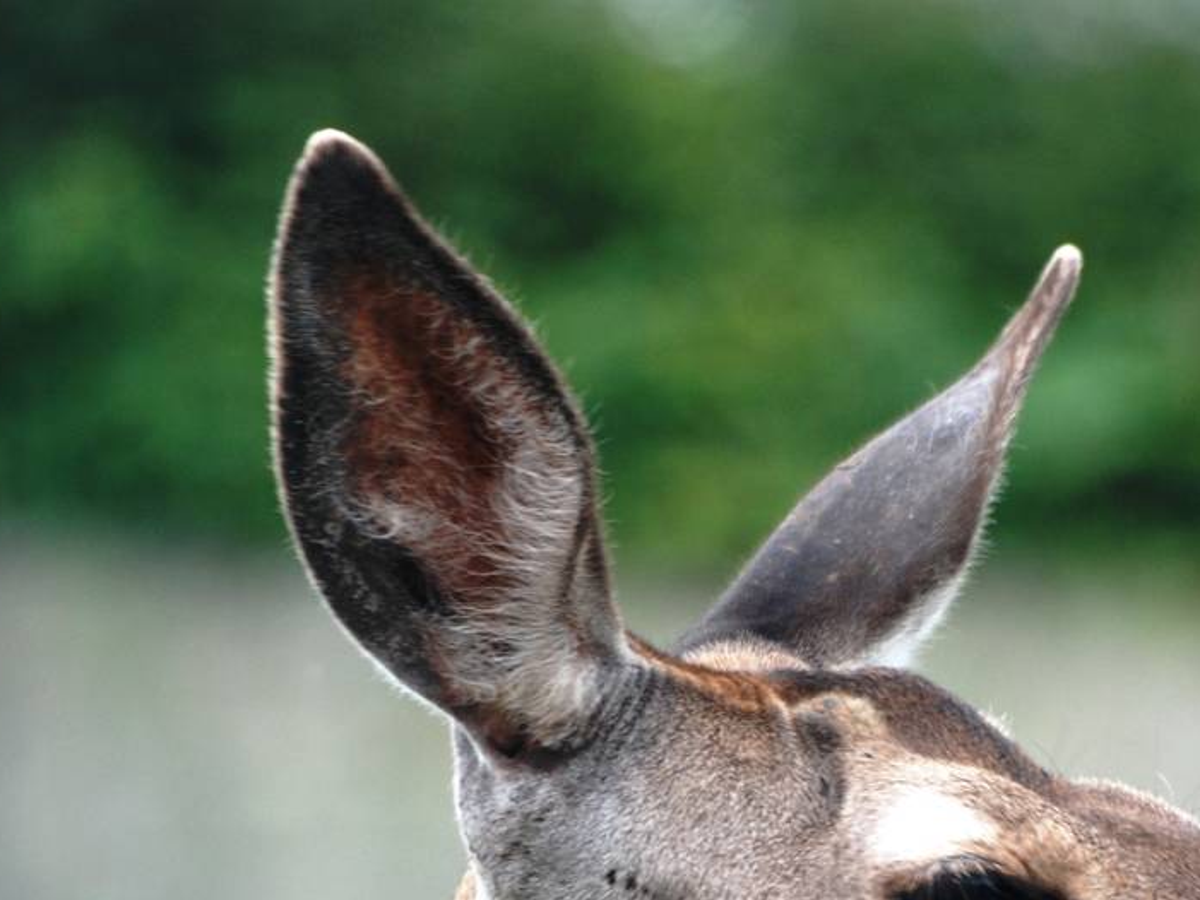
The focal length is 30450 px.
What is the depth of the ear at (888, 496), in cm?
771.0
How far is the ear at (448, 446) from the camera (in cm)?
751.0
